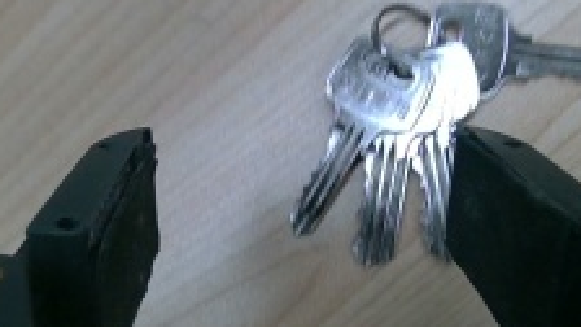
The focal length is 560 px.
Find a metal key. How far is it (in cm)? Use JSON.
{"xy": [377, 97], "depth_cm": 14.2}
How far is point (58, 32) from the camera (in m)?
0.166
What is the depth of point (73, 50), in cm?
16.4
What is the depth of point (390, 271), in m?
0.135
